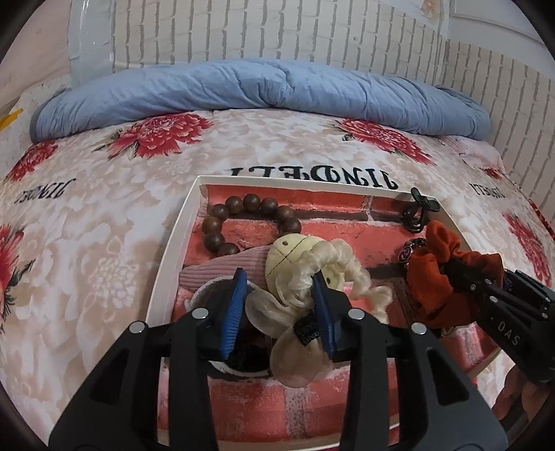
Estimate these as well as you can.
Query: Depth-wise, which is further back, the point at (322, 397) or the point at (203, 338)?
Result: the point at (322, 397)
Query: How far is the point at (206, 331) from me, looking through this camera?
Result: 2.7 inches
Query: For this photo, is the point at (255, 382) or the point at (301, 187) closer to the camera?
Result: the point at (255, 382)
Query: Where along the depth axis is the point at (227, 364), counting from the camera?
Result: 4.1 inches
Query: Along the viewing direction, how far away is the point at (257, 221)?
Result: 8.8 inches
